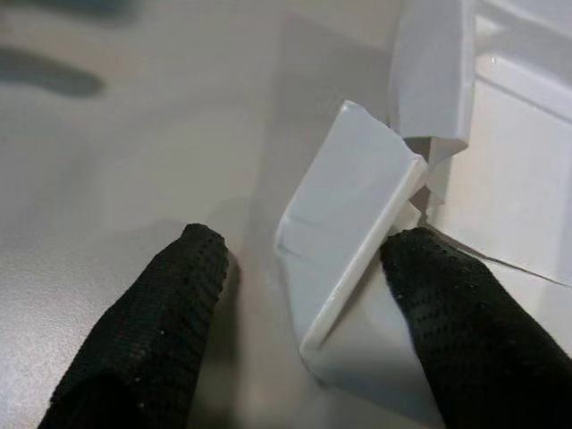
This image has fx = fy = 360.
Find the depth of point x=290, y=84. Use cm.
13.4 centimeters.
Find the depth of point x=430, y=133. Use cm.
9.3 centimeters.
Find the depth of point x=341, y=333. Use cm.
9.1 centimeters.
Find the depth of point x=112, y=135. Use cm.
11.1 centimeters.
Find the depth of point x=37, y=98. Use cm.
11.1 centimeters.
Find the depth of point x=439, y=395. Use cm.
7.2 centimeters.
